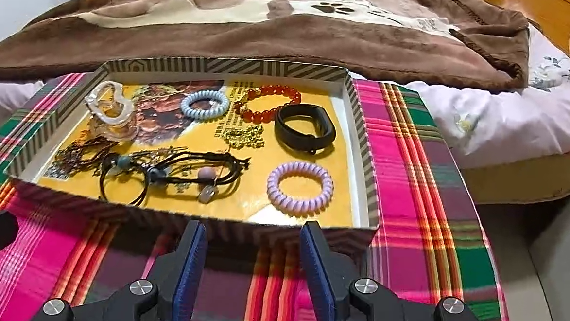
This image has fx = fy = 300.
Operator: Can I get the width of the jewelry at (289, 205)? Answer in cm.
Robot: It's about 5.3 centimetres across.
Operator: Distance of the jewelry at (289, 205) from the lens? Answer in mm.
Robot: It's 224 millimetres away.
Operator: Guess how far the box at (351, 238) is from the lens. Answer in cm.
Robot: Estimated at 18.3 centimetres.
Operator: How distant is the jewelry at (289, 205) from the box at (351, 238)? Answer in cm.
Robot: Approximately 5.7 centimetres.
